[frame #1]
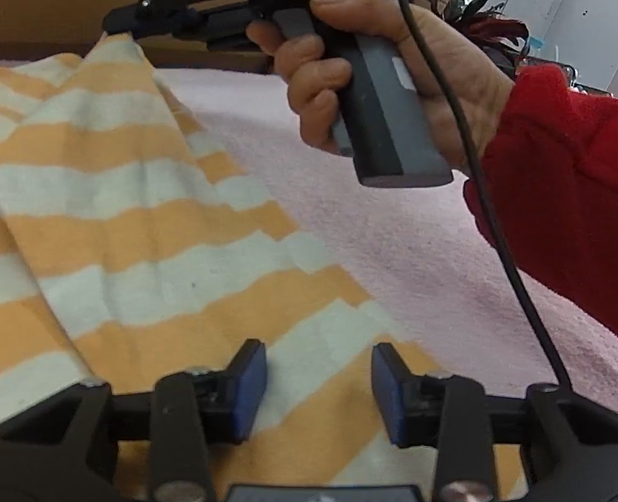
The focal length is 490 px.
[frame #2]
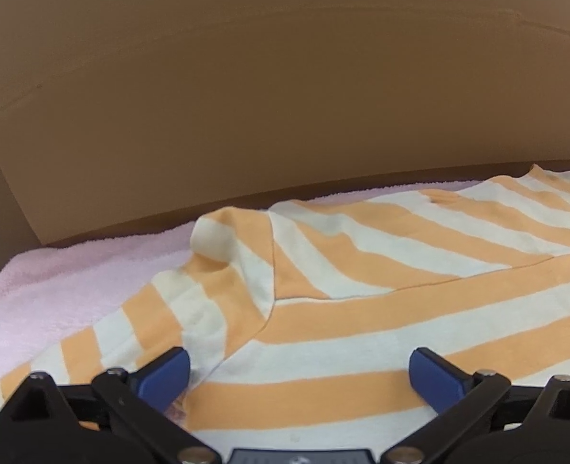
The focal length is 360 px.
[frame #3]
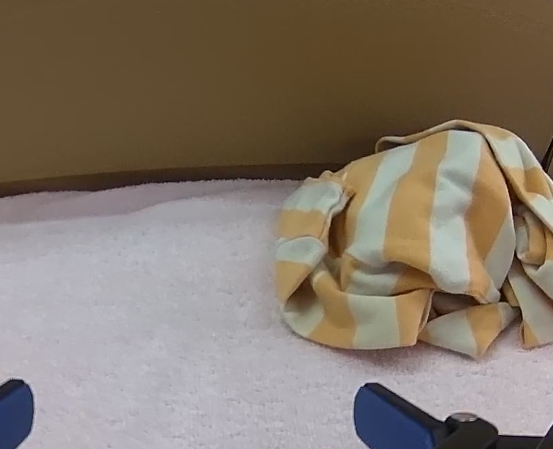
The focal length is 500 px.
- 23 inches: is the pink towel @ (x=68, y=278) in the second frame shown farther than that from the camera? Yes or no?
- No
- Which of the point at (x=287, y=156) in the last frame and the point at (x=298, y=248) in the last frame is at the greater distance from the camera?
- The point at (x=287, y=156) in the last frame
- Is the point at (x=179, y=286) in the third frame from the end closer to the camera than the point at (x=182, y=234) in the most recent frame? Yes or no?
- Yes
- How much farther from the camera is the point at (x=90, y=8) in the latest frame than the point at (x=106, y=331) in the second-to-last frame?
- 4.0 inches
